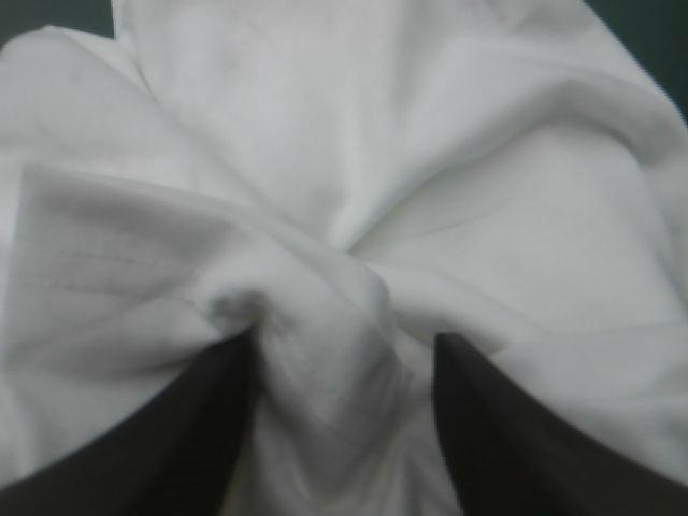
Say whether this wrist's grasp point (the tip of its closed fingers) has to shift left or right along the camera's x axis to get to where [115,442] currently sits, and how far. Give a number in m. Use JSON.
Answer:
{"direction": "left", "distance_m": 0.033}

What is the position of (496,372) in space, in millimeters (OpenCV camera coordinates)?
(28, 26, 97)

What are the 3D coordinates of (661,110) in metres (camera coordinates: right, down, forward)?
(0.090, -0.034, 0.150)

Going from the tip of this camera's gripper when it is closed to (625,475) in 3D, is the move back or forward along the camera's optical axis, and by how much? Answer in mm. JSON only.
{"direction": "back", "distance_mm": 54}

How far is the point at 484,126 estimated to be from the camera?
14.4cm

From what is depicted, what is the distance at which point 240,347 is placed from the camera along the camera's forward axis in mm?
110

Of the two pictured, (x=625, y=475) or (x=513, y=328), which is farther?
(x=513, y=328)

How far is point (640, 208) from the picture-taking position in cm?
14.5

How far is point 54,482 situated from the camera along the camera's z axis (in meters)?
0.07

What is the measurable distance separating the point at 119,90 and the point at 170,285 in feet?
0.18

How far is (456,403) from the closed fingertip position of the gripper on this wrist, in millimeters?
28

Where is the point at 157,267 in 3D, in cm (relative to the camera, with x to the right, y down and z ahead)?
(-4.0, 0.8, 11.6)

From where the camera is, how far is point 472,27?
0.522 feet

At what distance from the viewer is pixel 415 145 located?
0.467 ft

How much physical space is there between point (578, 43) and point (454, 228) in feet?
0.23

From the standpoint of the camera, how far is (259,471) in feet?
0.39

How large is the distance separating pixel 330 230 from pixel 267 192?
0.73 inches

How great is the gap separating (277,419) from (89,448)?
0.168 ft

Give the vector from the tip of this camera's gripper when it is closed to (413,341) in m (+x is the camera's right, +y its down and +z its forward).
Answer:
(0.016, -0.005, 0.008)

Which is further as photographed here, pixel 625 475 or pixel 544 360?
pixel 544 360

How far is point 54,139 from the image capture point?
133 millimetres

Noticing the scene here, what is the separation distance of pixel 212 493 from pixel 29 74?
4.51 inches

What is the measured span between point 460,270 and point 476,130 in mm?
38

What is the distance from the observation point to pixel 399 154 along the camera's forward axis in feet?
0.46
